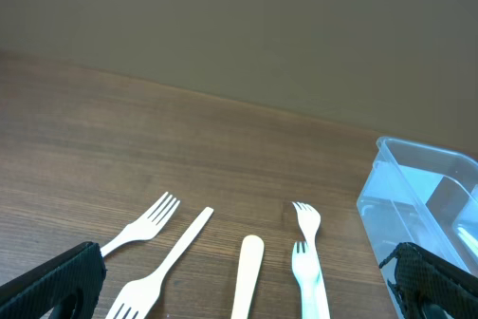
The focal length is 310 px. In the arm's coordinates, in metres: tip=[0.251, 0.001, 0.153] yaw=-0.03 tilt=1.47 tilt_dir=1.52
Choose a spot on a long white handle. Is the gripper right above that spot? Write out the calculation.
Long white handle: at (192, 232)
Going straight down, the gripper lands: below the picture
Offset right in the picture ≈ -0.021 m
Offset up in the picture ≈ 0.157 m
Picture right, in the arm's axes = (cos(yaw), sin(yaw)) = (cos(-0.03), sin(-0.03)) = (1.000, -0.030)
Picture up, in the arm's axes = (-sin(yaw), cos(yaw)) = (0.030, 1.000)
Move = offset right · picture right + offset up · picture up = -0.021 · (1.000, -0.030) + 0.157 · (0.030, 1.000) = (-0.016, 0.158) m
New position = tip + move = (0.251, 0.001) + (-0.016, 0.158) = (0.235, 0.159) m
Distance to move = √((-0.016)² + 0.158²) = 0.159 m
Lined up (within 0.02 m)? 0.159 ≥ 0.02, so no
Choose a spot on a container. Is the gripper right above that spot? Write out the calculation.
Container: at (436, 204)
Going straight down, the gripper lands: below the picture
Offset right in the picture ≈ 0.293 m
Offset up in the picture ≈ 0.249 m
Picture right, in the arm's axes = (cos(yaw), sin(yaw)) = (cos(-0.03), sin(-0.03)) = (1.000, -0.030)
Picture up, in the arm's axes = (-sin(yaw), cos(yaw)) = (0.030, 1.000)
Move = offset right · picture right + offset up · picture up = 0.293 · (1.000, -0.030) + 0.249 · (0.030, 1.000) = (0.300, 0.240) m
New position = tip + move = (0.251, 0.001) + (0.300, 0.240) = (0.551, 0.241) m
Distance to move = √(0.300² + 0.240²) = 0.384 m
Lined up (within 0.02 m)? 0.384 ≥ 0.02, so no
